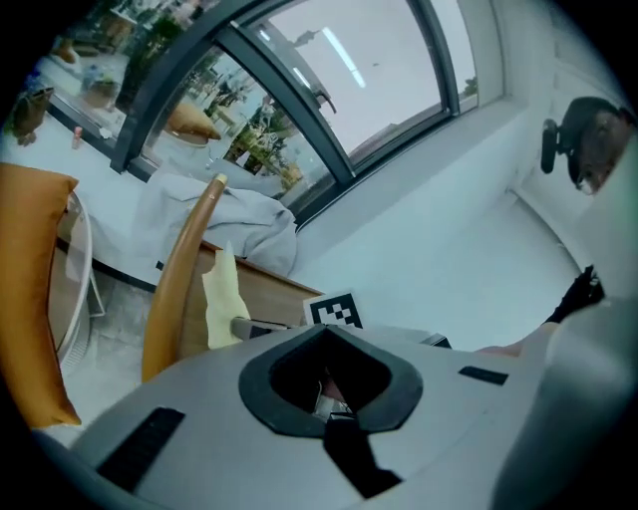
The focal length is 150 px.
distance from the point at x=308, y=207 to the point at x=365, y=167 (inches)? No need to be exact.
Around 15 inches, point to point.
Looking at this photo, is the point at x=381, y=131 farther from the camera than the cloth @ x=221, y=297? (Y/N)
Y
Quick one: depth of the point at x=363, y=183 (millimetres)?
I'd say 717 millimetres.
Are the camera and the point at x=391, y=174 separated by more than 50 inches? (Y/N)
N
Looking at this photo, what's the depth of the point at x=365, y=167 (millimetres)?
701 millimetres, roughly.
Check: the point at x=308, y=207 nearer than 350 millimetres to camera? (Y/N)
N
